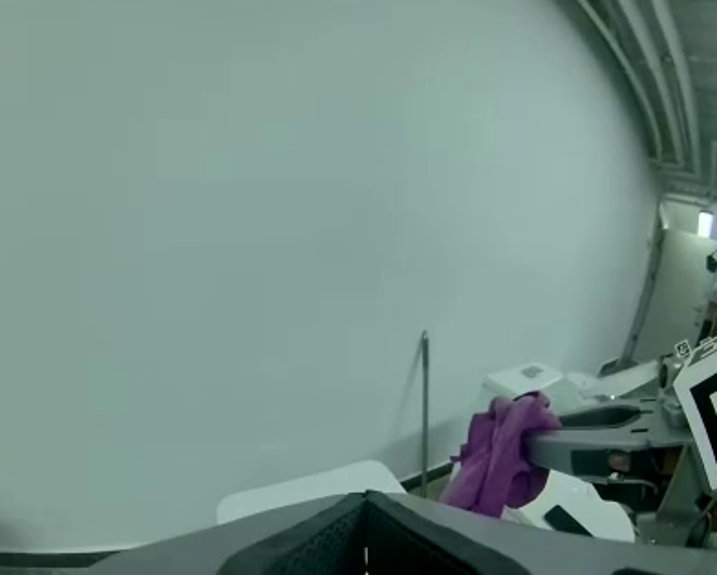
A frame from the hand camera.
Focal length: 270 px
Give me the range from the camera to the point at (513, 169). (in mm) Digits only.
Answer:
810
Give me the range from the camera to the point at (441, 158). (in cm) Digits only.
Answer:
71.2
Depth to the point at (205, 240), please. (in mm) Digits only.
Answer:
527
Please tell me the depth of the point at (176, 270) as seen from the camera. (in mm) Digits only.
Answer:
507
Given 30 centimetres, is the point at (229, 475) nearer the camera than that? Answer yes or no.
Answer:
no
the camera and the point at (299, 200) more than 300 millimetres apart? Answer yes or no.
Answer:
yes
